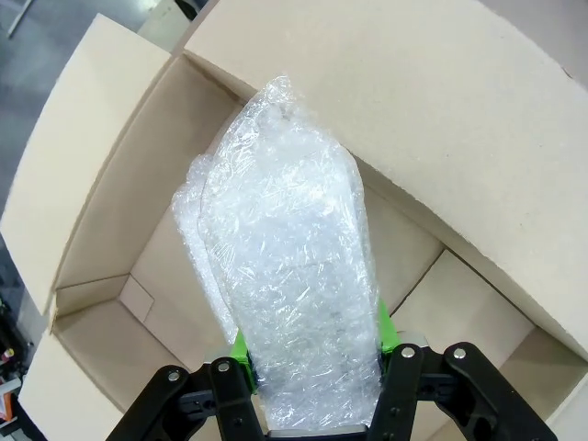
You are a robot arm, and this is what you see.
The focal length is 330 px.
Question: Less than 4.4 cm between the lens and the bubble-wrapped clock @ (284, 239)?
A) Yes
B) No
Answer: B)

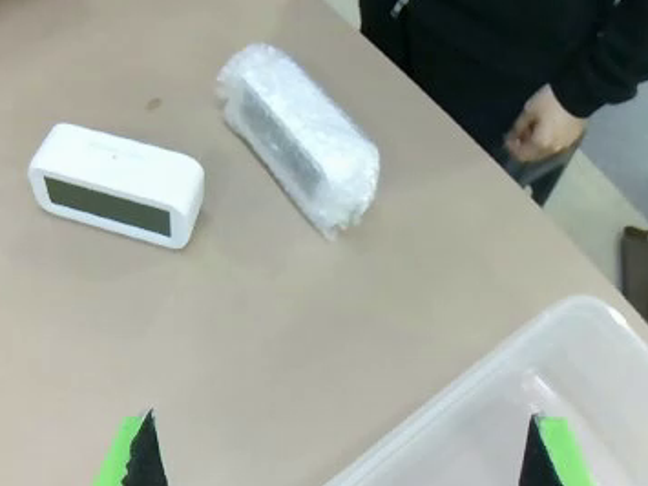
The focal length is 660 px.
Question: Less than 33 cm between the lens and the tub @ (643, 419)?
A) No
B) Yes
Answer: A)

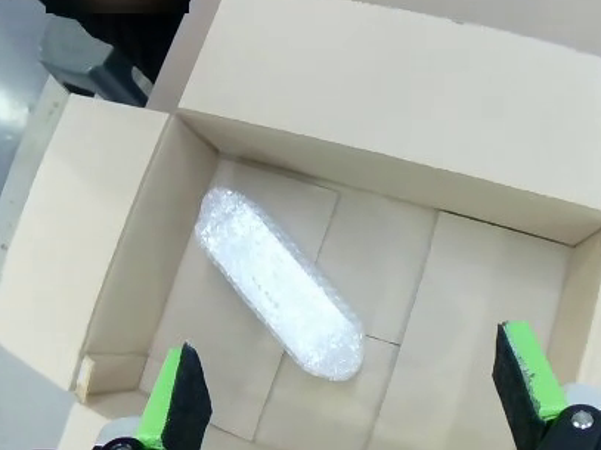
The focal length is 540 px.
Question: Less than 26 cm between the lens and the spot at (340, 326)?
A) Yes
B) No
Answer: B)

